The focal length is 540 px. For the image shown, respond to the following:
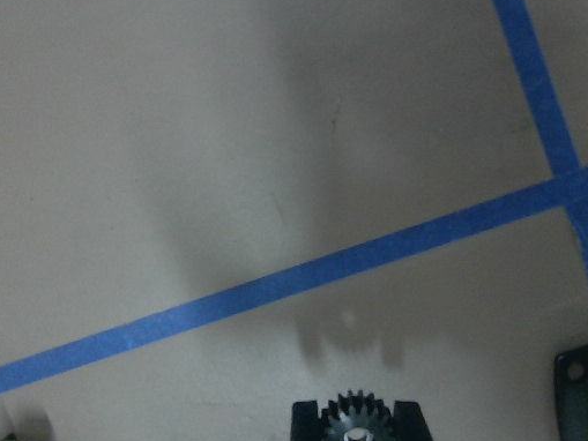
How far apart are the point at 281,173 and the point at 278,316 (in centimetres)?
5.2

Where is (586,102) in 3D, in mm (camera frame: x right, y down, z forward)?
(101, -41, 183)

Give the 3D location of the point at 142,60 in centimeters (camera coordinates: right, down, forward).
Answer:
(-5.3, -5.6, 19.3)

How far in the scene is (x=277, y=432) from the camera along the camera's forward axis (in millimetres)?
198

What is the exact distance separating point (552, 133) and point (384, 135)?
58 mm

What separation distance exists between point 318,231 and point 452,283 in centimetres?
5.2

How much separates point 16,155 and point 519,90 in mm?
179

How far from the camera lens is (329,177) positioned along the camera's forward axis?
0.191 metres

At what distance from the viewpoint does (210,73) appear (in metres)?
0.191

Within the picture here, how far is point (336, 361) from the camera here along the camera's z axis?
0.194m

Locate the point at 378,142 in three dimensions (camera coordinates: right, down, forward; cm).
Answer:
(3.0, -2.7, 18.9)

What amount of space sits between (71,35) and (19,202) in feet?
0.206

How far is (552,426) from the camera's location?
190mm

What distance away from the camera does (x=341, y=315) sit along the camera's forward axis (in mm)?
193

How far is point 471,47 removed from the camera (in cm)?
18.5

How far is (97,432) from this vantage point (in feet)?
0.666

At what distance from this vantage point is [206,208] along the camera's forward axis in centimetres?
19.4

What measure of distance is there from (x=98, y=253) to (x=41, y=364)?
1.91 inches
